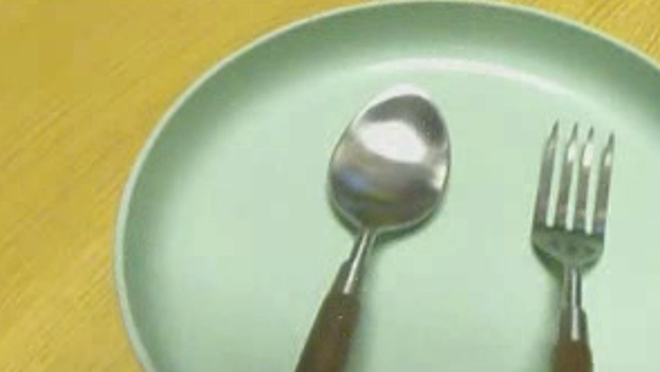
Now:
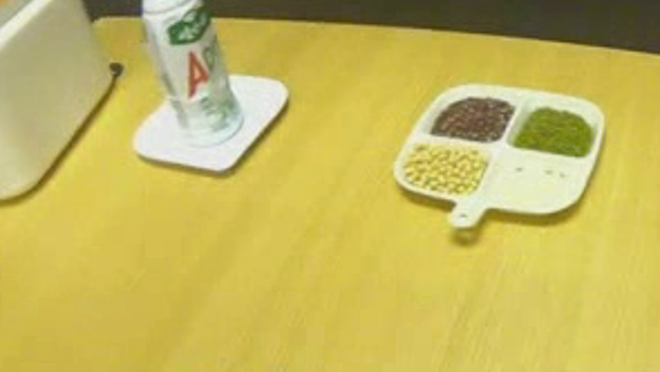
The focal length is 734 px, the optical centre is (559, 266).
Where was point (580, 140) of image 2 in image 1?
out of view
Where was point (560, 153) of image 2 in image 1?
out of view
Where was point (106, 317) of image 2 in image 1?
out of view
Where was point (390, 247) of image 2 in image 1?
out of view
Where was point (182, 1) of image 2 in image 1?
out of view
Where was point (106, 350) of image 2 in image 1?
out of view
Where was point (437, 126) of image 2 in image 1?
out of view
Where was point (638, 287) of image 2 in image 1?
out of view
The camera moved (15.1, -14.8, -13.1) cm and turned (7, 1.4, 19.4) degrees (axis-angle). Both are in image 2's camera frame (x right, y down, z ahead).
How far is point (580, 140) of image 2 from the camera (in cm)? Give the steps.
Match in image 1: out of view, so can't triangulate
Depth ~ 60.9 cm
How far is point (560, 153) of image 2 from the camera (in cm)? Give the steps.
Match in image 1: out of view, so can't triangulate
Depth ~ 59.5 cm
